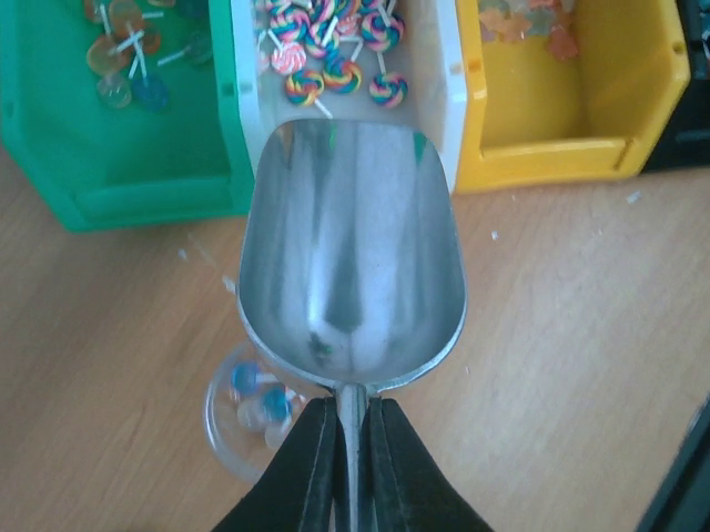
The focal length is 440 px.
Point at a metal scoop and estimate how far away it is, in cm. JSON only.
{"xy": [353, 283], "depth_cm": 12.5}
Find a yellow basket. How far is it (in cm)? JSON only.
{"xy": [582, 119], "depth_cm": 30.5}
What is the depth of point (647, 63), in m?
0.246
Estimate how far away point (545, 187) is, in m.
0.307
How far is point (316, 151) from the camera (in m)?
0.140
